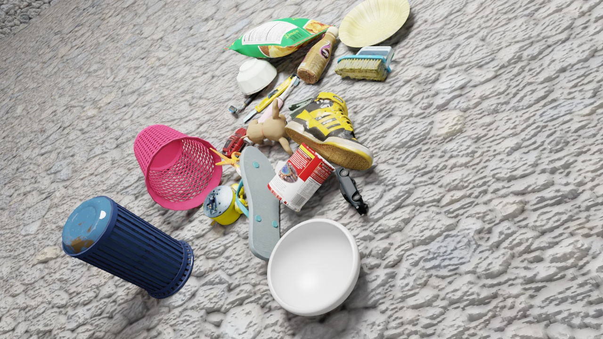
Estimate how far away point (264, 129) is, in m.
0.98
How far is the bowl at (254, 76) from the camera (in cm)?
118.8
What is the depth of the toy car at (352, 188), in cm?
85.0
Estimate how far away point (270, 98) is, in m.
1.15
